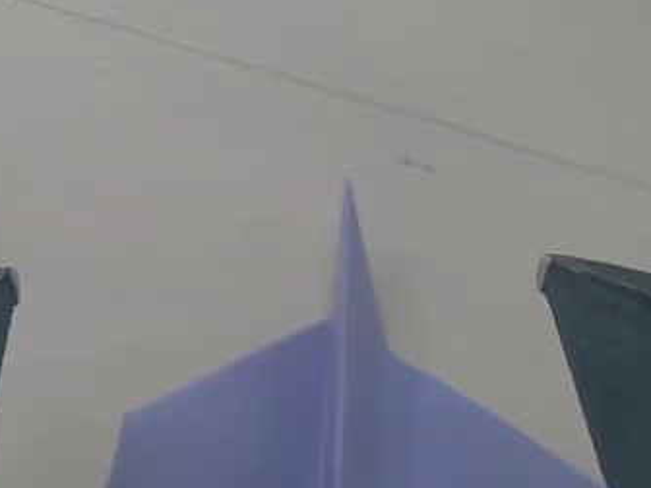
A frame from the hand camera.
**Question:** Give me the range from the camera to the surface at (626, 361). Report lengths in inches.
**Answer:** 3.5

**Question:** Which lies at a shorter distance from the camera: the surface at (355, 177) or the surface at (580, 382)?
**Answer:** surface at (580, 382)

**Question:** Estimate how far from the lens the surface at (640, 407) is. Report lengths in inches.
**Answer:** 3.4

